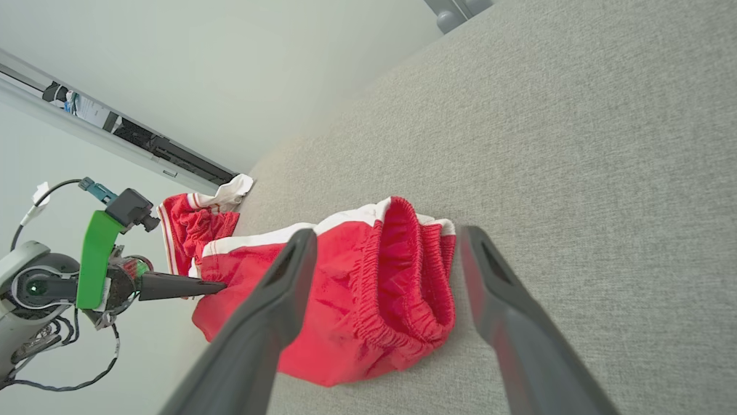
Q1. Please report the distance between the lens and the point at column 462, row 89. Measure in centimeters. Answer in JSON.
A1. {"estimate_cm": 32.8}

Q2. What's the depth to the point at column 384, row 348 (centimeters)? Answer in JSON.
A2. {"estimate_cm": 22.2}

Q3. depth from camera for the point at column 498, row 264
Measure in centimeters. Answer in JSON.
A3. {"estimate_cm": 8.9}

